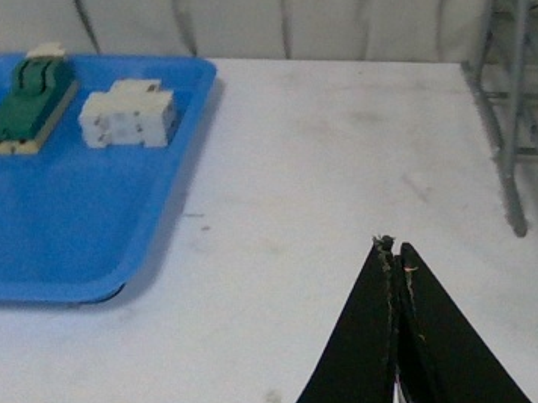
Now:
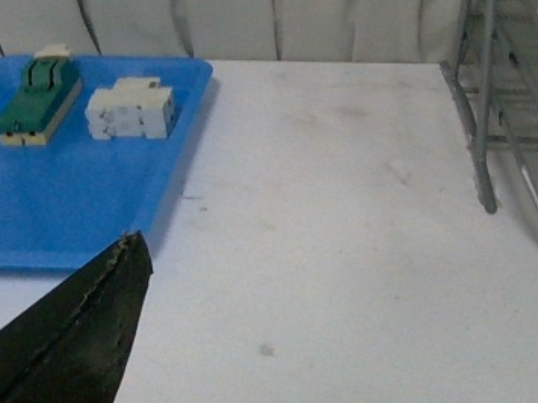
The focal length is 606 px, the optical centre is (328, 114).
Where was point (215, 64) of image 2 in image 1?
[219, 63]
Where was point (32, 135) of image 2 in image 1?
[22, 143]
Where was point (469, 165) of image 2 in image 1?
[494, 179]
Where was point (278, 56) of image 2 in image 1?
[287, 55]
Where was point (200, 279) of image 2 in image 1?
[199, 312]
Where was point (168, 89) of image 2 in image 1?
[168, 93]
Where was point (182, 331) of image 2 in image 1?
[178, 374]
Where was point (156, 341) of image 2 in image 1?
[149, 386]
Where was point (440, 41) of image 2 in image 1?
[461, 39]
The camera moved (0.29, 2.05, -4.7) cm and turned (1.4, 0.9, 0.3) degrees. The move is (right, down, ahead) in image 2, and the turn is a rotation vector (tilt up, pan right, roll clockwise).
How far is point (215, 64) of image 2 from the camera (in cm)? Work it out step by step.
Same point in image 1: (219, 63)
Lens distortion: small
Without the rotation = (219, 63) rotated by (-1.4, -0.9, -0.3) degrees = (209, 78)
Disparity in y = 78 - 64 = 14 px
Pixels from centre = 78 - 114 = -36 px
Depth = (focal length * move down - pixels from centre * move ahead) / disparity = (606 * 2.05 - (-36) * (-4.7)) / 14 = (1242.3 - 169.2) / 14 = 1073.1 / 14 = 76.6 cm
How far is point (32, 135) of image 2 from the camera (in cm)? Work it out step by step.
Same point in image 1: (22, 143)
Lens distortion: small
Without the rotation = (22, 143) rotated by (-1.4, -0.9, -0.3) degrees = (10, 160)
Disparity in y = 160 - 135 = 25 px
Pixels from centre = 160 - 114 = 46 px
Depth = (focal length * move down - pixels from centre * move ahead) / disparity = (606 * 2.05 - 46 * (-4.7)) / 25 = (1242.3 - (-216.2)) / 25 = 1458.5 / 25 = 58.3 cm
